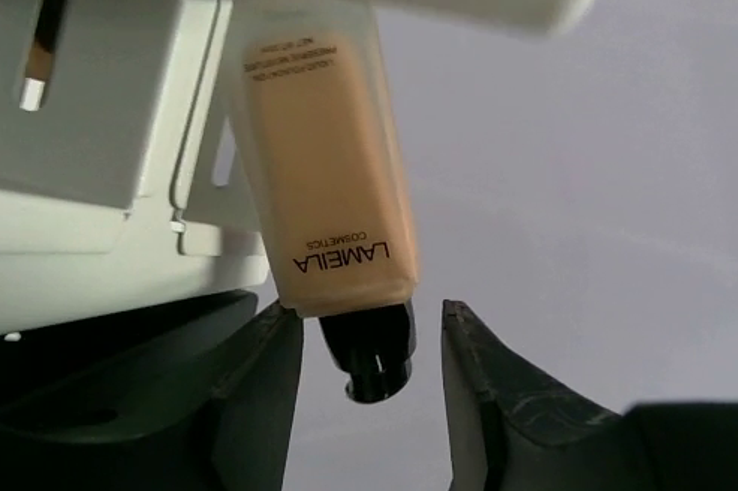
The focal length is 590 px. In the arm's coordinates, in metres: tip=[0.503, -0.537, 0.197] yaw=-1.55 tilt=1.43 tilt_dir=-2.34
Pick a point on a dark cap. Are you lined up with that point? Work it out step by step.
Dark cap: at (377, 348)
Where the gripper would land, going straight down: (234, 282)
Offset right in the picture ≈ -0.006 m, after correcting for the viewing angle (in raw pixels, the point is right of the landing spot)
Offset up in the picture ≈ 0.012 m, after correcting for the viewing angle (in raw pixels, the point is below the landing spot)
Picture right, in the arm's axes = (cos(yaw), sin(yaw)) = (cos(-1.55), sin(-1.55)) = (0.021, -1.000)
Picture up, in the arm's axes = (-sin(yaw), cos(yaw)) = (1.000, 0.021)
Move = offset right · picture right + offset up · picture up = -0.006 · (0.021, -1.000) + 0.012 · (1.000, 0.021) = (0.012, 0.006) m
Target = tip + move = (0.503, -0.537) + (0.012, 0.006) = (0.515, -0.531) m
Length of the move = √(0.012² + 0.006²) = 0.013 m
Lined up (within 0.02 m)? 0.013 < 0.02, so yes
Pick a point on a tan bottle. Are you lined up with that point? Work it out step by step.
Tan bottle: at (321, 165)
Where the gripper would land, going straight down: (234, 282)
Offset right in the picture ≈ 0.034 m
Offset up in the picture ≈ 0.031 m
Picture right, in the arm's axes = (cos(yaw), sin(yaw)) = (cos(-1.55), sin(-1.55)) = (0.021, -1.000)
Picture up, in the arm's axes = (-sin(yaw), cos(yaw)) = (1.000, 0.021)
Move = offset right · picture right + offset up · picture up = 0.034 · (0.021, -1.000) + 0.031 · (1.000, 0.021) = (0.032, -0.033) m
Target = tip + move = (0.503, -0.537) + (0.032, -0.033) = (0.535, -0.570) m
Length of the move = √(0.032² + (-0.033)²) = 0.046 m
Lined up (within 0.02 m)? 0.046 ≥ 0.02, so no
